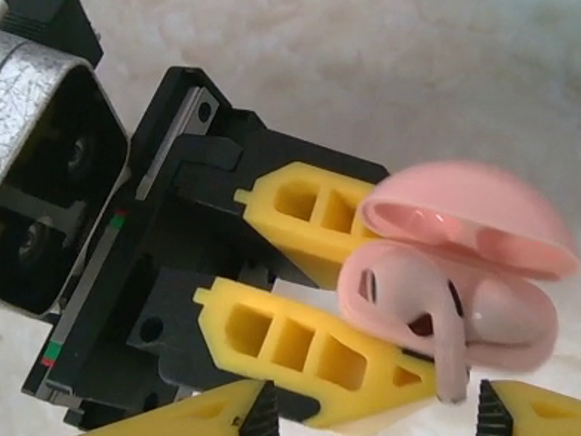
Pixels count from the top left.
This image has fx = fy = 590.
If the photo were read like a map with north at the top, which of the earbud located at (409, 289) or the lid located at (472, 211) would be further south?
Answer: the earbud
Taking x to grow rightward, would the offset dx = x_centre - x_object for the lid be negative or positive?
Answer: negative
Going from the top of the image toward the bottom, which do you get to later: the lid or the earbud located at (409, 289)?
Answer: the earbud
